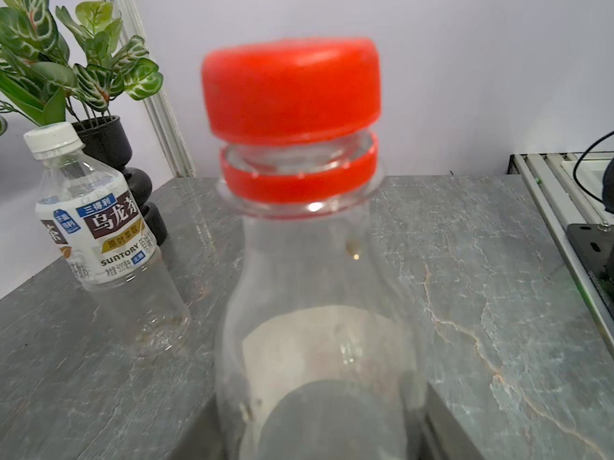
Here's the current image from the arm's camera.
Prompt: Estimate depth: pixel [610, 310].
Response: Maybe 27.0 cm.

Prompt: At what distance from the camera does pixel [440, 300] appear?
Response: It's about 31.8 cm away.

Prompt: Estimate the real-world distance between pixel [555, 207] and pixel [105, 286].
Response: roughly 52.4 cm

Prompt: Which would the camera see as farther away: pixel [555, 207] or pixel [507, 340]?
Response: Pixel [555, 207] is further.

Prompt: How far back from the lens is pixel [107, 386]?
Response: Roughly 30.9 cm from the viewpoint.

